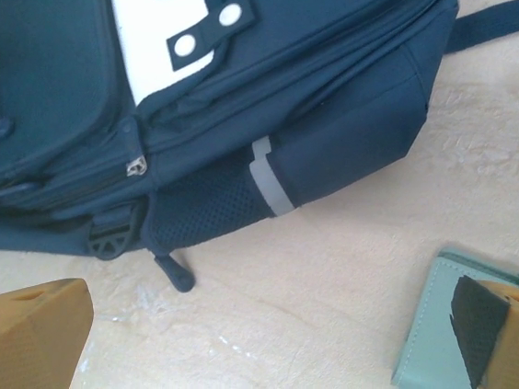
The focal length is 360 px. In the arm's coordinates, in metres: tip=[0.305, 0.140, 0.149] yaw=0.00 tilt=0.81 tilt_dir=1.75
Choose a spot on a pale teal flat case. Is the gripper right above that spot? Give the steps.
Pale teal flat case: pixel (443, 330)
Where the gripper would land: (316, 291)
Gap right in the image: about 0.067 m
Gap up in the image: about -0.020 m
Image right, in the arm's axes = (cos(yaw), sin(yaw)) = (cos(0.00), sin(0.00)) = (1.000, 0.000)
Image up, in the arm's axes = (-sin(yaw), cos(yaw)) = (0.000, 1.000)
Move = gap right * image right + gap up * image up = 0.067 * (1.000, 0.000) + (-0.020) * (0.000, 1.000) = (0.067, -0.020) m
Target = tip + move = (0.305, 0.140) + (0.067, -0.020) = (0.372, 0.120) m
Distance to move = sqrt(0.067^2 + (-0.020)^2) = 0.070 m
Lined up (within 0.02 m)? 0.070 >= 0.02, so no
